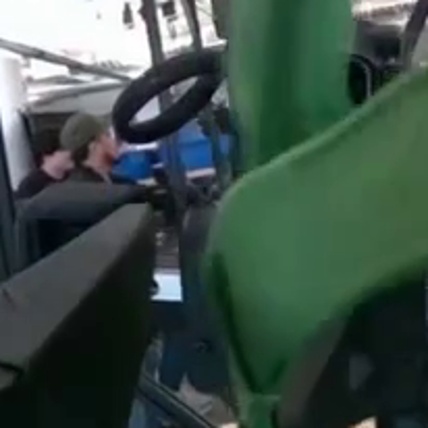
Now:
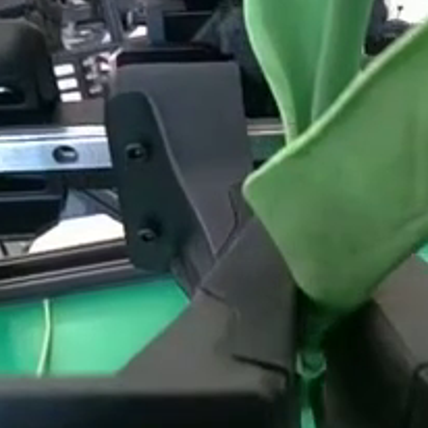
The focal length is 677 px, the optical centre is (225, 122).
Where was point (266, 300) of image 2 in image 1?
on the gripper
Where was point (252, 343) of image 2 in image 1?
on the gripper
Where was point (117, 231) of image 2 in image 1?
out of view
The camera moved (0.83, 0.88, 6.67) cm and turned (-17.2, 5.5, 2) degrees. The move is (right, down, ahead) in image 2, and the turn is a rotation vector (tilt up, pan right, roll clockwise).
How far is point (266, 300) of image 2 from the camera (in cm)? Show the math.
In image 1: it moves with the camera, so can't triangulate
Depth by eye ≈ 7.1 cm
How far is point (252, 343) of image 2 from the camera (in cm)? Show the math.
In image 1: it moves with the camera, so can't triangulate
Depth by eye ≈ 6.2 cm
